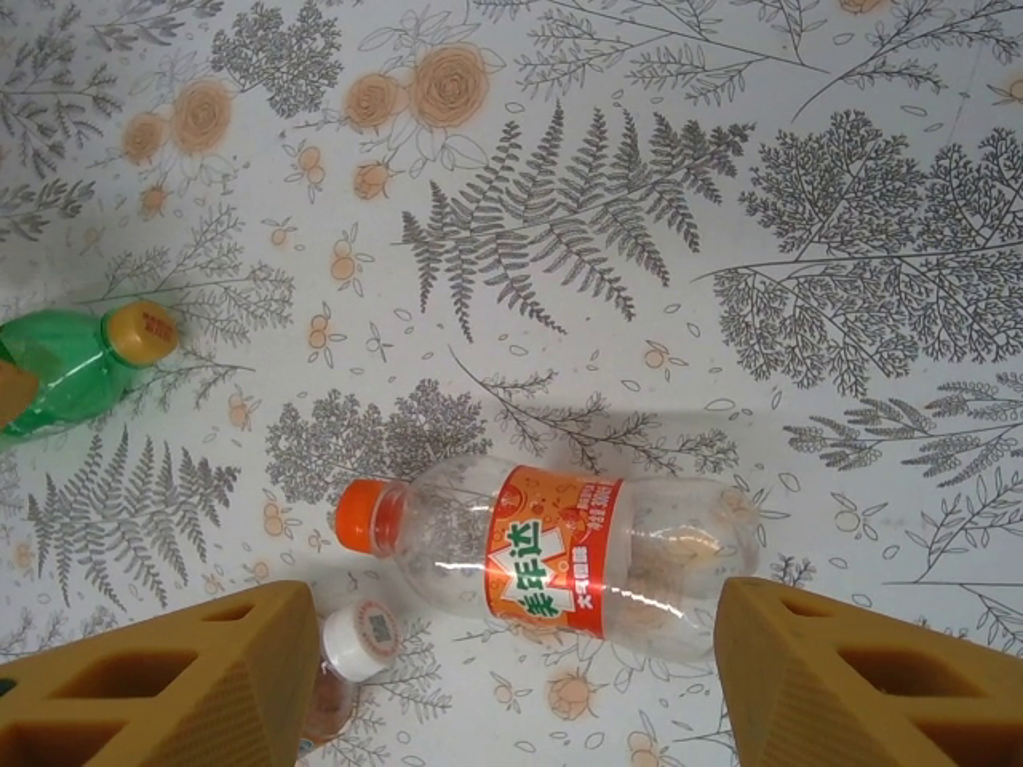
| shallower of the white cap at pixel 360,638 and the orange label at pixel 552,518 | The orange label. |
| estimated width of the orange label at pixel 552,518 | 40 millimeters. |
